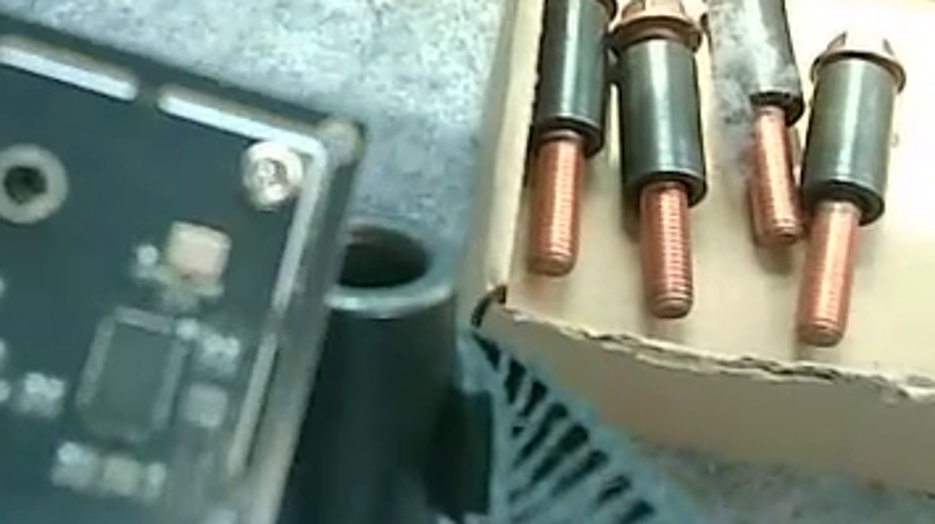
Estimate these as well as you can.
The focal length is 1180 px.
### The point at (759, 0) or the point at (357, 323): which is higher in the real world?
point at (357, 323)

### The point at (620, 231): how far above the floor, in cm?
0.0

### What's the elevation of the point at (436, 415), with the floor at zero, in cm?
11.1

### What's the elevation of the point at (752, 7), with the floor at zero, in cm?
2.0

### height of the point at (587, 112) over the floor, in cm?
1.8

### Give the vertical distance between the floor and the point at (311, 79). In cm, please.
0.0

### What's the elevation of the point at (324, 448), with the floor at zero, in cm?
11.2

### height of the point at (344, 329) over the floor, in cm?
12.3

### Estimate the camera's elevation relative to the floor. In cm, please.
21.8

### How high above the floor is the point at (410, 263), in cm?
11.6

